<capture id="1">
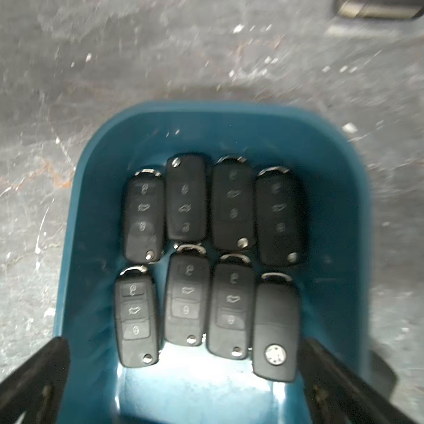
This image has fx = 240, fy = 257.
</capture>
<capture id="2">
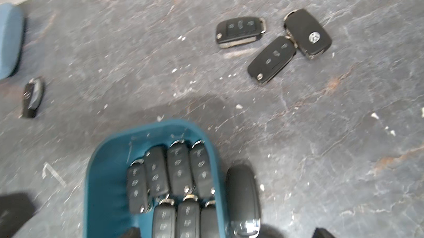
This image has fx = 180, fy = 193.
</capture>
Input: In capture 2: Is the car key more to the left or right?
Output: right
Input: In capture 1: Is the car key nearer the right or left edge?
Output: right
